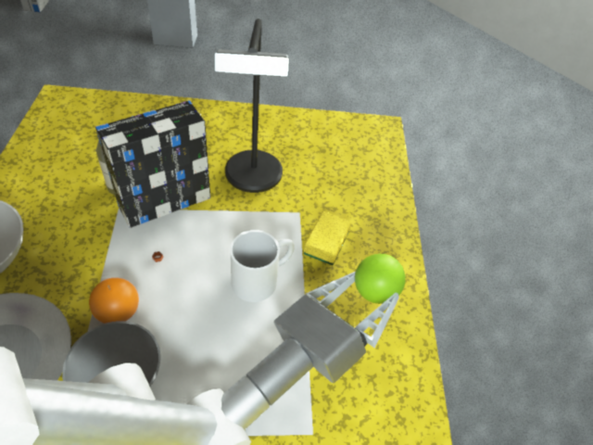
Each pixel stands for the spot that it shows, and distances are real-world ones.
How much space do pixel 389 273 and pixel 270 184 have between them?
0.36 metres

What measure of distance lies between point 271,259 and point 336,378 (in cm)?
25.1

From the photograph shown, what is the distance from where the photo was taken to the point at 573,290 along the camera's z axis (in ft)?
5.44

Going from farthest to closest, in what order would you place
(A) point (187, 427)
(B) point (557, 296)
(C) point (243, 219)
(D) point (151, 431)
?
(B) point (557, 296) → (C) point (243, 219) → (A) point (187, 427) → (D) point (151, 431)

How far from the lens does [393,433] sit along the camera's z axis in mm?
690

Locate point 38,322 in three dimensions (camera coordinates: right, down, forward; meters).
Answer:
(-0.387, 0.149, 0.744)

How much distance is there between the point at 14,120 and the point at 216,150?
1.37m

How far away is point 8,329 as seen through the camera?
0.74 metres

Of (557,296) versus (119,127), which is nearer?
(119,127)

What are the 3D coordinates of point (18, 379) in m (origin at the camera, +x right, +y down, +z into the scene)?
(-0.227, 0.129, 0.407)

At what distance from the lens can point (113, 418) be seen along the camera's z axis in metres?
0.47

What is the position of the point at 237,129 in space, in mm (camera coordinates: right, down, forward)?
(-128, -203, 1080)

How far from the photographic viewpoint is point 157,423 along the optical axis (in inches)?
20.02

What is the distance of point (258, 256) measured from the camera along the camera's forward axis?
0.83m

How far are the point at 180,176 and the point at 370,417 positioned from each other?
19.46 inches

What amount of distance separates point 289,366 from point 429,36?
2466mm

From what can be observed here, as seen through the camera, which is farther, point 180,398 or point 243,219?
point 243,219

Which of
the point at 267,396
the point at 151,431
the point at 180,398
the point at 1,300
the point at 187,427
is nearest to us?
the point at 151,431

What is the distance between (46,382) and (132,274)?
386 millimetres

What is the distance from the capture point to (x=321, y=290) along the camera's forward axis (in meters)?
0.73

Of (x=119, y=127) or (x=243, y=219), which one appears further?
(x=243, y=219)

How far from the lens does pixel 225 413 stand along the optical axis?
0.59 m

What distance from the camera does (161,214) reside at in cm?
90.1
